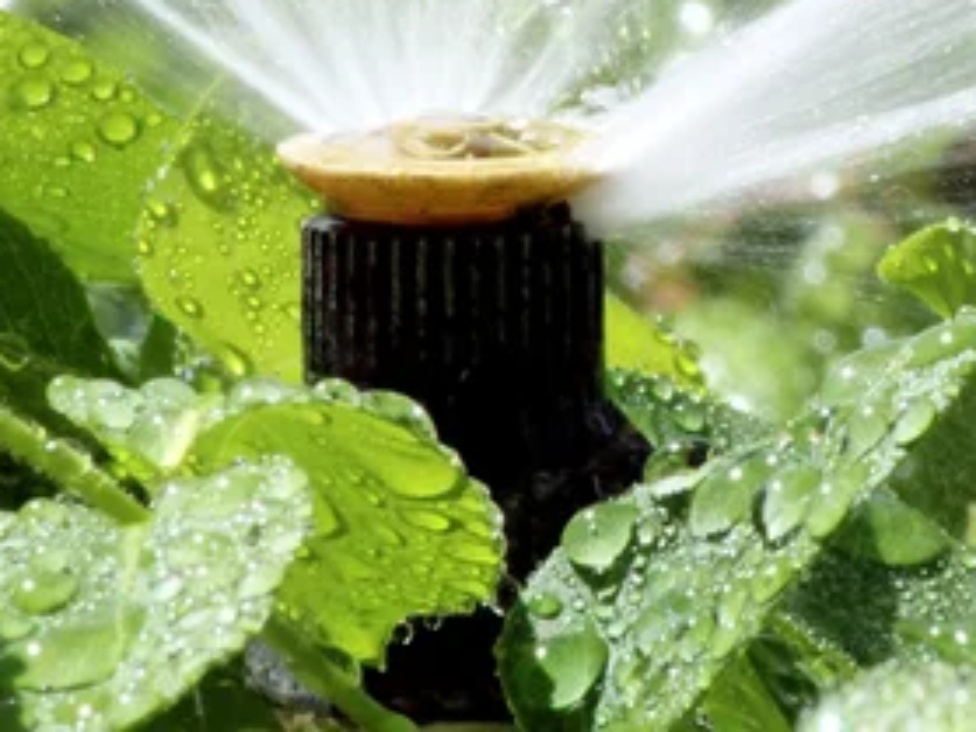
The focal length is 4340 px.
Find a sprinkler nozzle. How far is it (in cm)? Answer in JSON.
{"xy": [442, 169], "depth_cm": 25.9}
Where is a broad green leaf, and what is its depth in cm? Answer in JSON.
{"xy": [355, 488], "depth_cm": 24.5}
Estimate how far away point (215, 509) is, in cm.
23.6
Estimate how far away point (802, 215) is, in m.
0.490
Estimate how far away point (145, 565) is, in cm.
23.7
